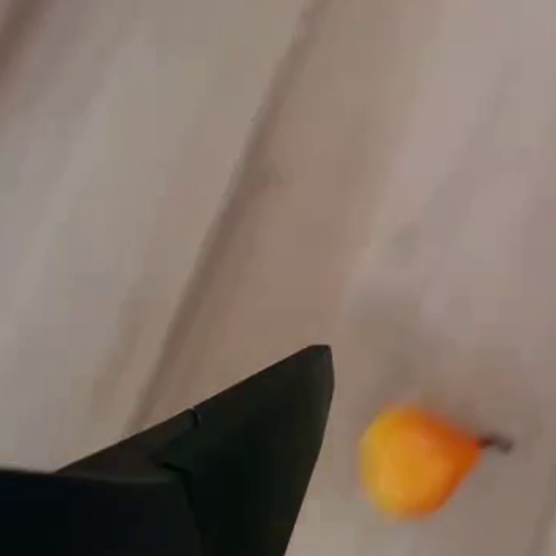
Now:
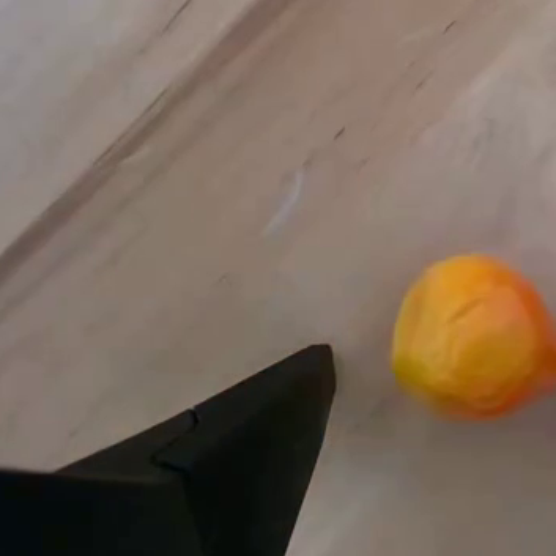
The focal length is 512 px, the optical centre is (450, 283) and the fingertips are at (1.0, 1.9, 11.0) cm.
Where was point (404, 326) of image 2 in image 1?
[368, 478]
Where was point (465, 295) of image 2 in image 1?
[395, 444]
